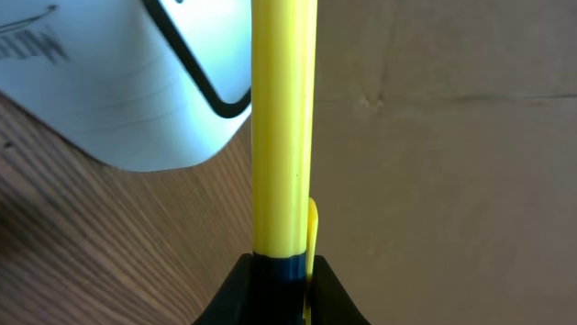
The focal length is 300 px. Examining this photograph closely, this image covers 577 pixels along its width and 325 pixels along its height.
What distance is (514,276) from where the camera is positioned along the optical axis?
29.2 centimetres

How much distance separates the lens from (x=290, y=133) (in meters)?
0.06

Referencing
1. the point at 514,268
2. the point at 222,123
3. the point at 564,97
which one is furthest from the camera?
the point at 514,268

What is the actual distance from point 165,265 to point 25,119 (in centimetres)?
10.9

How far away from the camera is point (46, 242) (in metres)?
0.12

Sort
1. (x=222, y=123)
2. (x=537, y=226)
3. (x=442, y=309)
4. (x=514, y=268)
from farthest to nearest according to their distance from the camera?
(x=442, y=309) → (x=514, y=268) → (x=537, y=226) → (x=222, y=123)

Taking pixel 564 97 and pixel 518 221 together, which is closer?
pixel 564 97

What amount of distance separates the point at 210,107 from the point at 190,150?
0.071 ft

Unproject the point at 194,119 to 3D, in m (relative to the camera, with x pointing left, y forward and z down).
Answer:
(0.037, 0.119, -0.017)

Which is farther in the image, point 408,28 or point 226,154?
point 226,154

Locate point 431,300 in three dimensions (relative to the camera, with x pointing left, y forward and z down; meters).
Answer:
(-0.175, 0.363, 0.169)

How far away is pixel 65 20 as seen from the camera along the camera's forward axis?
82 millimetres

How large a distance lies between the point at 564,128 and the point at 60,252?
29.3 centimetres

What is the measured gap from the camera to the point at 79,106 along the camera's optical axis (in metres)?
0.11

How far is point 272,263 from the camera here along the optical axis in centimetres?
7.2

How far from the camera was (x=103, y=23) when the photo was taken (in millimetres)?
86

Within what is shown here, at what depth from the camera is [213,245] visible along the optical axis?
22.7cm

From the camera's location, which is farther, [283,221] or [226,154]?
[226,154]

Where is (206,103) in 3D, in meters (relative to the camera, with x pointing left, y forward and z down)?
(0.033, 0.118, -0.024)

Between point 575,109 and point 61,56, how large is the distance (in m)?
0.27

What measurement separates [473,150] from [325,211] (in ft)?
0.51

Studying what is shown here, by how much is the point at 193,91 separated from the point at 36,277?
0.10 metres

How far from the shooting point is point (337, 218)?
1.069 ft
